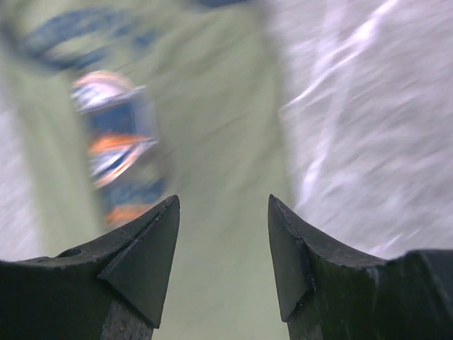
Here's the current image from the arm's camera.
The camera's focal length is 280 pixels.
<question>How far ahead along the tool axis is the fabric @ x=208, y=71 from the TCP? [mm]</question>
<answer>Roughly 163 mm.</answer>
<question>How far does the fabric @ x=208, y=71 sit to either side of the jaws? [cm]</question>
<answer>1.9 cm to the left, more or less.</answer>
